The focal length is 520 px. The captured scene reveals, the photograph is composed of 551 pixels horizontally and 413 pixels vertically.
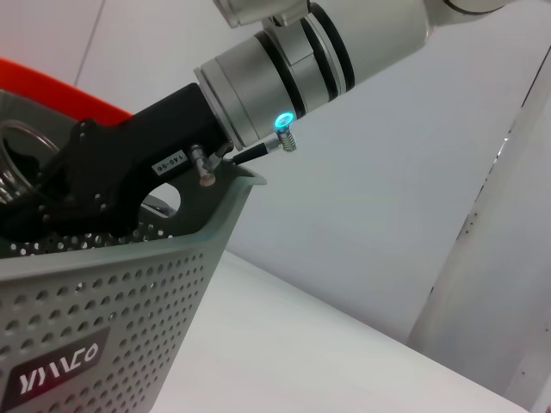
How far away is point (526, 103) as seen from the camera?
2.527 feet

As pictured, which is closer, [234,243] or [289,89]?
[289,89]

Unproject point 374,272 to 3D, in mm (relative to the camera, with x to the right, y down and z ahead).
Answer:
(163, 98, 825)

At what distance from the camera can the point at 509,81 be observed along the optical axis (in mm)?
764

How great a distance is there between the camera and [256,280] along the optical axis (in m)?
0.778

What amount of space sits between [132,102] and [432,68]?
1.467 feet

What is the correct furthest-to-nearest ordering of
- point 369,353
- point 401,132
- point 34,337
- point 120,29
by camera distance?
1. point 401,132
2. point 369,353
3. point 120,29
4. point 34,337

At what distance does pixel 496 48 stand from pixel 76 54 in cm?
57.3

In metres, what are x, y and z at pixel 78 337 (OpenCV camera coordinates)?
(-0.082, 0.055, 0.226)

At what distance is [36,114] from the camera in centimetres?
43.2

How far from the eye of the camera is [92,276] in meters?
0.215

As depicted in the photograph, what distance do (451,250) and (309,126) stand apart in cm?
29.3

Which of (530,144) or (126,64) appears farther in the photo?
(530,144)

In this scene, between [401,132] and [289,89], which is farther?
[401,132]

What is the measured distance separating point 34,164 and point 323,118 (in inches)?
19.44

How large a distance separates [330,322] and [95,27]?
0.478m

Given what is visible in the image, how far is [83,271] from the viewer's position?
201 mm

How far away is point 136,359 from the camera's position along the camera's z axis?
0.295 metres

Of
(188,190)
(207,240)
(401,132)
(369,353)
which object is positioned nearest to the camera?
(207,240)

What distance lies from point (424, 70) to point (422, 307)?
363 millimetres

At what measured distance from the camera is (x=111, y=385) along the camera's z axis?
0.278 meters

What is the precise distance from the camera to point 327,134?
2.722 ft

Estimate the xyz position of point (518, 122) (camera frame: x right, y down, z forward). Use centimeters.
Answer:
(36.4, -12.8, 77.5)
